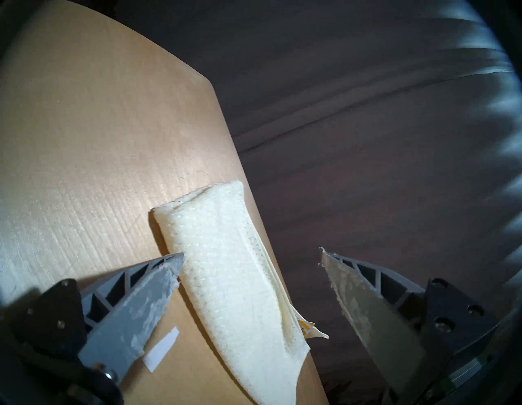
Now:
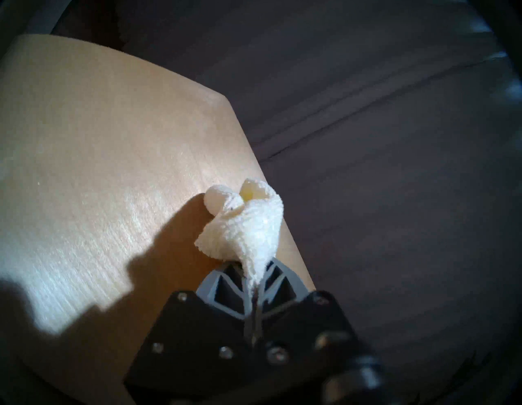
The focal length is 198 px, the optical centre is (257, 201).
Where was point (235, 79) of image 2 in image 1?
[223, 70]
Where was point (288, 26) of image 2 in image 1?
[278, 27]
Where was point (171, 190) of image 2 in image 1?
[153, 138]
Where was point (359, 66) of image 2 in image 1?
[339, 71]
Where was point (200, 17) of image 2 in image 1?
[196, 7]
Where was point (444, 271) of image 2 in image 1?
[404, 269]
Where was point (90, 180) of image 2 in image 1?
[93, 113]
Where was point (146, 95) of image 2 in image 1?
[142, 63]
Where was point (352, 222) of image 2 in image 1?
[320, 215]
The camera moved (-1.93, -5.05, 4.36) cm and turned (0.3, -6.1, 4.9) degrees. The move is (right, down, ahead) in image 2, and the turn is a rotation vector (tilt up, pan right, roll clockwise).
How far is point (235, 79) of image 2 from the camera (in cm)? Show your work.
Match in image 1: (223, 70)
Lens distortion: too large to triangulate
Depth ≈ 92.0 cm
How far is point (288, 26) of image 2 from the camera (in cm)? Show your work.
Match in image 1: (278, 27)
Lens distortion: too large to triangulate
Depth ≈ 78.5 cm
